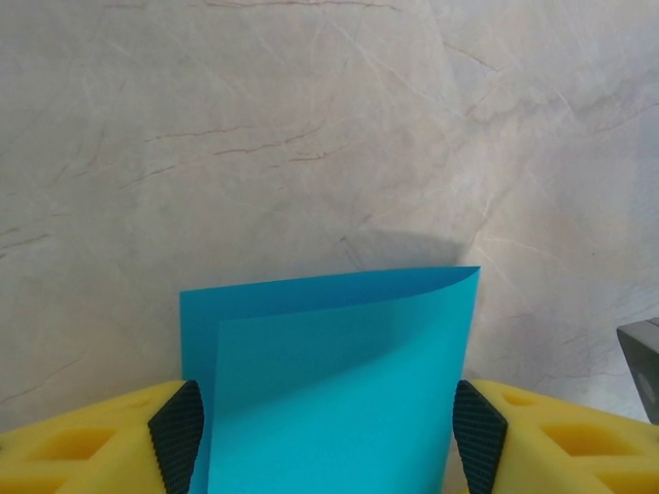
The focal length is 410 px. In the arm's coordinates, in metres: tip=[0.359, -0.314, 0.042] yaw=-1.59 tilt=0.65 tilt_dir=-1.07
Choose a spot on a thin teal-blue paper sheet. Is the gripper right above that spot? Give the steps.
Thin teal-blue paper sheet: at (330, 391)
Going straight down, the gripper lands at: (288, 371)
Error right in the picture ≈ 0.013 m
Error up in the picture ≈ -0.010 m
Picture right, in the arm's axes = (cos(yaw), sin(yaw)) = (cos(-1.59), sin(-1.59)) = (-0.019, -1.000)
Picture up, in the arm's axes = (-sin(yaw), cos(yaw)) = (1.000, -0.019)
Move = error right × picture right + error up × picture up = 0.013 × (-0.019, -1.000) + (-0.010) × (1.000, -0.019) = (-0.010, -0.013) m
New position = tip + move = (0.359, -0.314) + (-0.010, -0.013) = (0.349, -0.327) m
Length of the move = √((-0.010)² + (-0.013)²) = 0.016 m
Lined up (within 0.02 m)? 0.016 < 0.02, so yes
